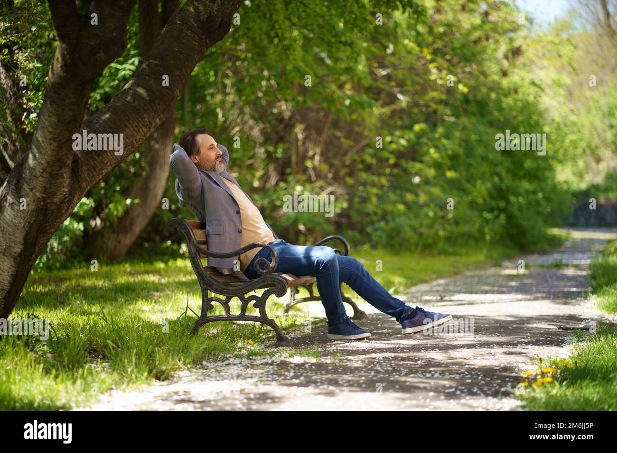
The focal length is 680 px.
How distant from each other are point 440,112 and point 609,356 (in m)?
12.0

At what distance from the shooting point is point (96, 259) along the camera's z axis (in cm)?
1111

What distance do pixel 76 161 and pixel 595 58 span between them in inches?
1470

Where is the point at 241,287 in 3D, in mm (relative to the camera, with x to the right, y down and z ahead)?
(-550, 503, 5613)

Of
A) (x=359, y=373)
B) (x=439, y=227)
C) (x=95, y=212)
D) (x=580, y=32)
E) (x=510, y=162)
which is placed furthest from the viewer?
(x=580, y=32)

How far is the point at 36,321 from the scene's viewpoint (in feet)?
18.8

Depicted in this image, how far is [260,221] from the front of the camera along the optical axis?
6102 mm

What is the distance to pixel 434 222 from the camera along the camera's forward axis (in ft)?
49.2

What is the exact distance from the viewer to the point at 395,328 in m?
6.55

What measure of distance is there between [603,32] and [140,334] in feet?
79.2

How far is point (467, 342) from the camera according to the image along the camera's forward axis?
18.8 ft

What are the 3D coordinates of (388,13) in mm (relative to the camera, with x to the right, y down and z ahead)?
(1355, -3606, 11523)

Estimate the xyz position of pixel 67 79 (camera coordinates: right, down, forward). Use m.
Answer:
(-1.82, -1.11, 5.12)

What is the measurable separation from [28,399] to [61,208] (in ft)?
6.79

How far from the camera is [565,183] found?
22.0 m

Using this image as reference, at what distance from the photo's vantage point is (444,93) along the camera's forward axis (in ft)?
51.4

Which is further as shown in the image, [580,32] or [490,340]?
[580,32]

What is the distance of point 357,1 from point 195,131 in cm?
421

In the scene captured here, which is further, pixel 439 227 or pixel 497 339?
pixel 439 227

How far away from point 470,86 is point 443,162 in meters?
1.81

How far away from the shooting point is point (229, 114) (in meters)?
14.1

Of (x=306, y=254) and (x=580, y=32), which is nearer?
(x=306, y=254)

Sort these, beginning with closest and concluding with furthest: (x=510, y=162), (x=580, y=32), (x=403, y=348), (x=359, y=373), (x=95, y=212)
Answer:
(x=359, y=373) → (x=403, y=348) → (x=95, y=212) → (x=510, y=162) → (x=580, y=32)
